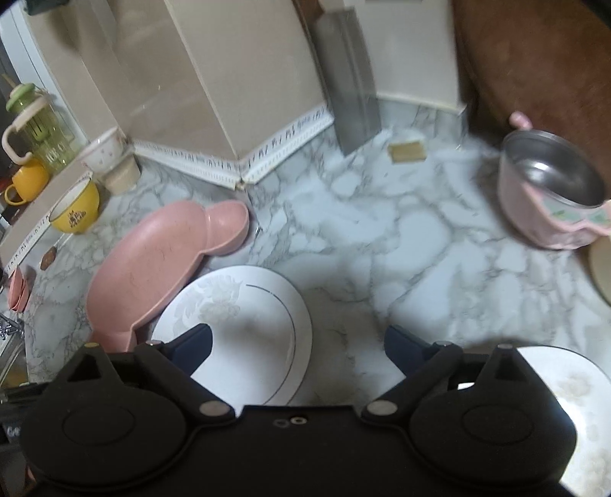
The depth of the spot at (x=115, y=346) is 24.0 cm.
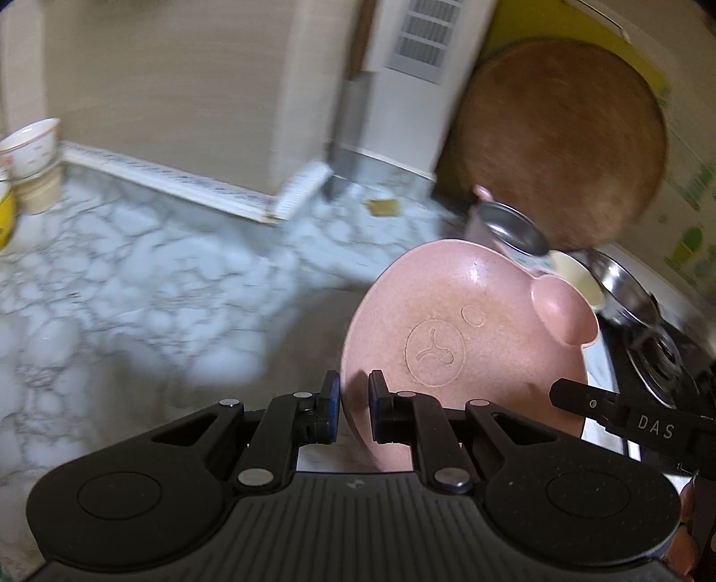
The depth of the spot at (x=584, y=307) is 21.1 cm.
